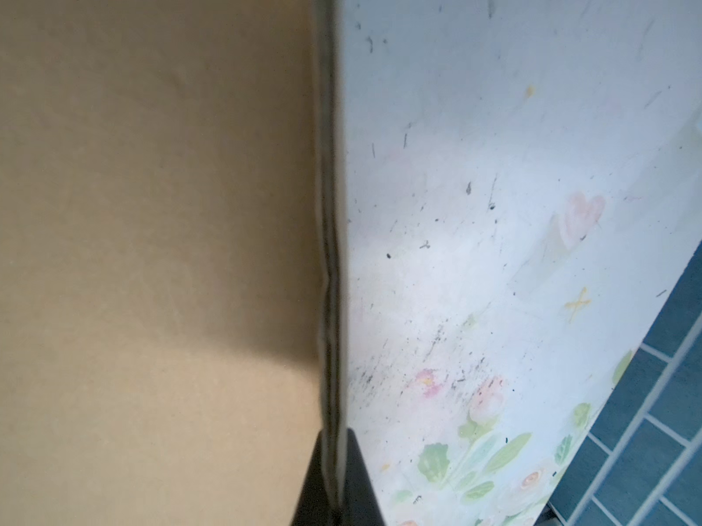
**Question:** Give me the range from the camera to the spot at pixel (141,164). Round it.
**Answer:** roughly 0.09 meters

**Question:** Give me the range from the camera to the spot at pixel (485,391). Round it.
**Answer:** roughly 0.22 meters

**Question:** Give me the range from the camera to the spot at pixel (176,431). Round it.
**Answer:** roughly 0.12 meters

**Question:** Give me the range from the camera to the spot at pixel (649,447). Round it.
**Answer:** roughly 0.33 meters

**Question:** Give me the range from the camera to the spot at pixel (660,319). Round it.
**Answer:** roughly 0.33 meters

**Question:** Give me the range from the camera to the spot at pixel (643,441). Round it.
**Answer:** roughly 0.34 meters

